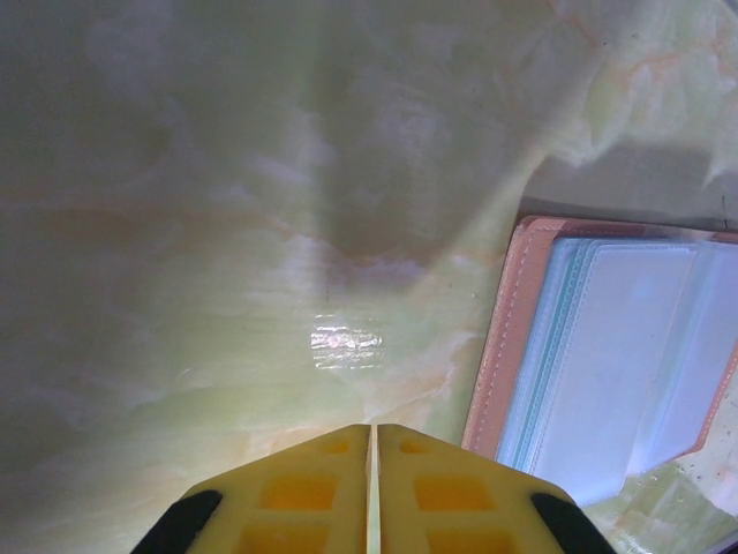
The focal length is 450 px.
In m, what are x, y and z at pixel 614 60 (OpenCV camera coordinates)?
(0.065, -0.057, 0.118)

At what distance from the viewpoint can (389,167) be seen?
0.311 feet

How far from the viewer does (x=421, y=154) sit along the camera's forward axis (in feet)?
0.320

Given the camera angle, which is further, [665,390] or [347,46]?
[665,390]

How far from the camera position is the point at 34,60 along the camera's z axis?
0.202 ft

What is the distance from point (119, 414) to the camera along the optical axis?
8.3 centimetres

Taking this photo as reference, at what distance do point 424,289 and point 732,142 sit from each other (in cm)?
13.8

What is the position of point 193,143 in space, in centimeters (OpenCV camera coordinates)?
(-2.9, -2.2, 7.5)

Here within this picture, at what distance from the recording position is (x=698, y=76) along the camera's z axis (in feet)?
0.455

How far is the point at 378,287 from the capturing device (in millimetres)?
103

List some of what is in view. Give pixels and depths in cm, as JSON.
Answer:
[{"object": "card holder", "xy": [612, 359], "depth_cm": 14.1}]

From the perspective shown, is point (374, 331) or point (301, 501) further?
point (374, 331)

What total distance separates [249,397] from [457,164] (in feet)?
0.225

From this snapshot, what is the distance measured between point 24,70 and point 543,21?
0.331 feet

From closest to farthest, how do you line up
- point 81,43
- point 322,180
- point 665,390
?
point 81,43, point 322,180, point 665,390

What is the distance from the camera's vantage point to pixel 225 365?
9.0 centimetres

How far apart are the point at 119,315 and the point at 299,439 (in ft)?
0.164

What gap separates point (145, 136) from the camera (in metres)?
0.071
